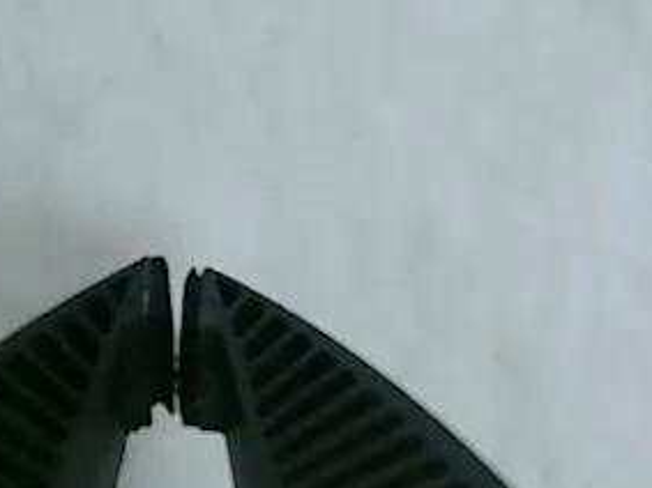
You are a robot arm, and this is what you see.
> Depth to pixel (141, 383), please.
Somewhere near 114 mm.
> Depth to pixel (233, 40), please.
Somewhere near 128 mm.
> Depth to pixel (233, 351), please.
Somewhere near 107 mm.
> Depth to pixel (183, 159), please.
Somewhere near 127 mm.
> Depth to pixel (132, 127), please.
Somewhere near 126 mm.
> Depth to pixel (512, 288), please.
Somewhere near 135 mm.
